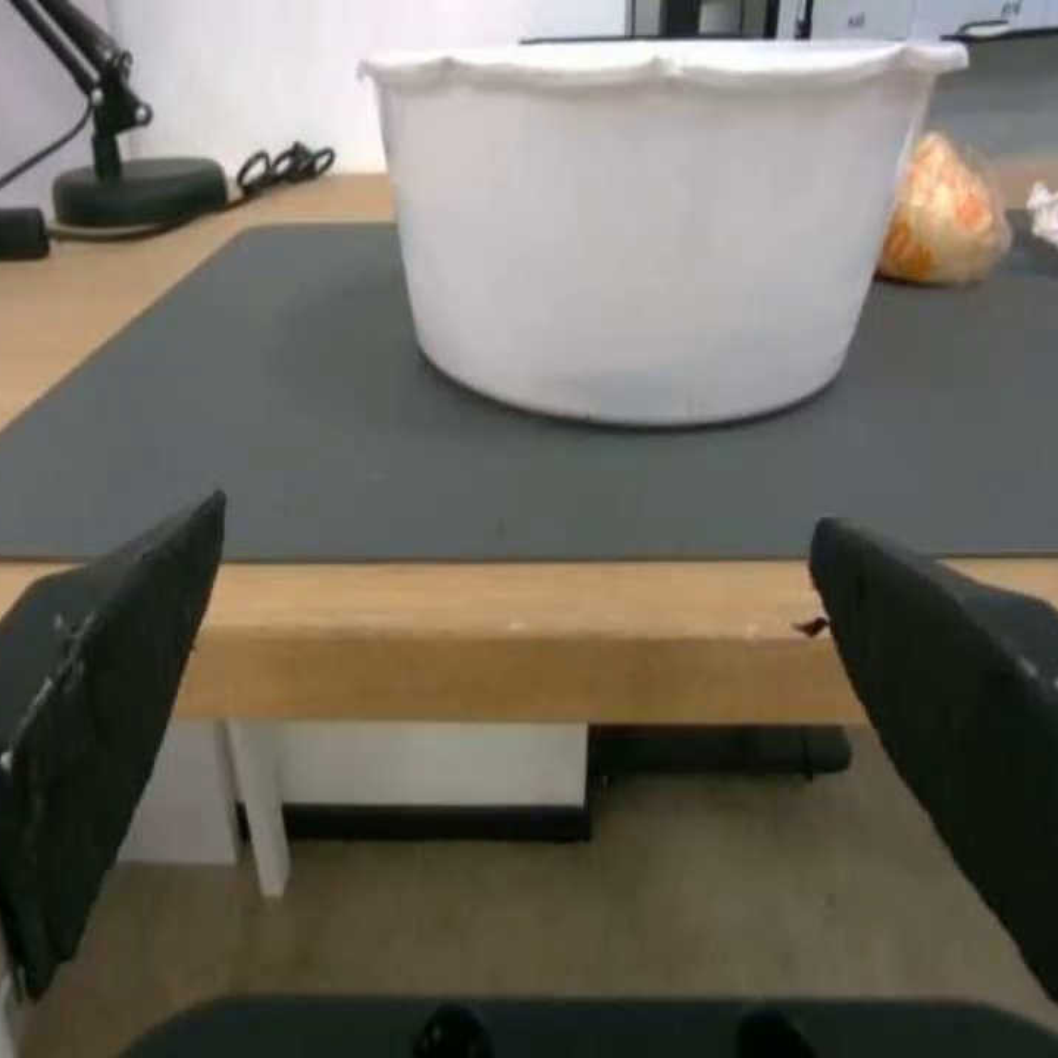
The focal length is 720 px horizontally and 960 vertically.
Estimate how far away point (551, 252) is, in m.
0.23
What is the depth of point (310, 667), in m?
0.18
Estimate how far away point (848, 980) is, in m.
0.94
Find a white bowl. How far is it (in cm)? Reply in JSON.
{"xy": [653, 221], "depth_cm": 21.0}
